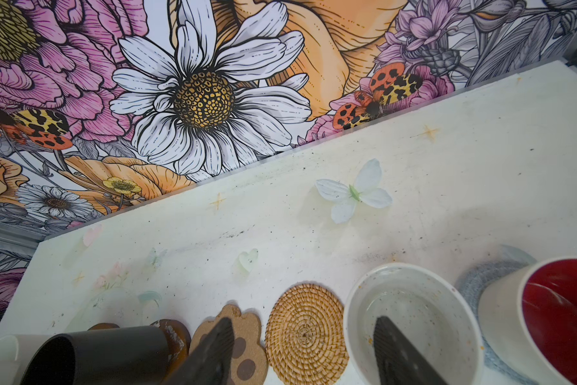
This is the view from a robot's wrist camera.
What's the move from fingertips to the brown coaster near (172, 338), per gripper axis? left: 18.1 cm, down: 20.6 cm, forward: 13.3 cm
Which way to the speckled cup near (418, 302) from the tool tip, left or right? right
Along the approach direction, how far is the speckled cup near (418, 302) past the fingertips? roughly 10.0 cm
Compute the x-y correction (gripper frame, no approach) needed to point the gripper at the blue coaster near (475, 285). right: 18.7 cm, down: 8.8 cm
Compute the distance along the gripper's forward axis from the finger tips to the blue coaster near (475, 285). roughly 10.7 cm
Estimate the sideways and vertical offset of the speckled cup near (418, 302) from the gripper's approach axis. right: 12.5 cm, down: 10.3 cm
